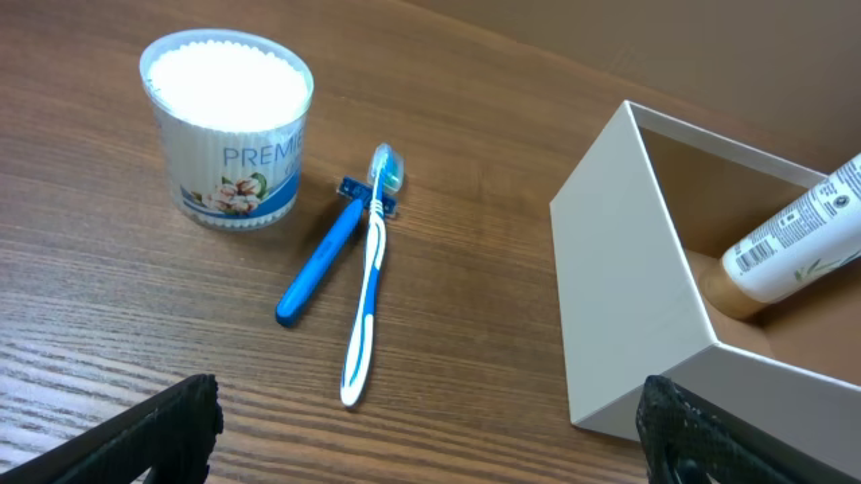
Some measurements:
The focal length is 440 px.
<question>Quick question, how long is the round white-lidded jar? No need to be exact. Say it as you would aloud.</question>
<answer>one hundred ten millimetres</answer>
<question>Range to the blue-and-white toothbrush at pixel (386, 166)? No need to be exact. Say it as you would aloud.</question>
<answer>three hundred seven millimetres</answer>
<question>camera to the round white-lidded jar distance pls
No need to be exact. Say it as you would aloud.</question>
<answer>two hundred nineteen millimetres</answer>
